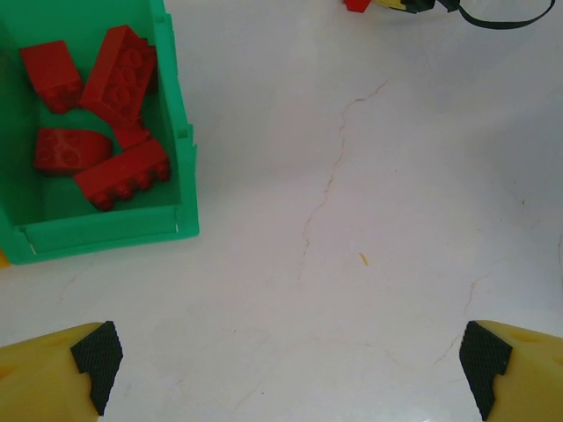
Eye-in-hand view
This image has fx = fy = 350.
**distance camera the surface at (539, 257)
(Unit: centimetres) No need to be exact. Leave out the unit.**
35

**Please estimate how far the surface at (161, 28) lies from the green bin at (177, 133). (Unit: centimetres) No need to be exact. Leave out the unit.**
8

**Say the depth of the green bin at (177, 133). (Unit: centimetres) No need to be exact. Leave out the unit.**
22

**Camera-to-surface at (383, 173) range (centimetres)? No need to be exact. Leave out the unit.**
33

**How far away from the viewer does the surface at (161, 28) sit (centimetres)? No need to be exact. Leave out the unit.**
24

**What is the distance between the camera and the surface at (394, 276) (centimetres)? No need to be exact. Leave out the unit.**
31

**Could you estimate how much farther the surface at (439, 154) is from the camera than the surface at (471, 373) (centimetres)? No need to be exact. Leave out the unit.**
27

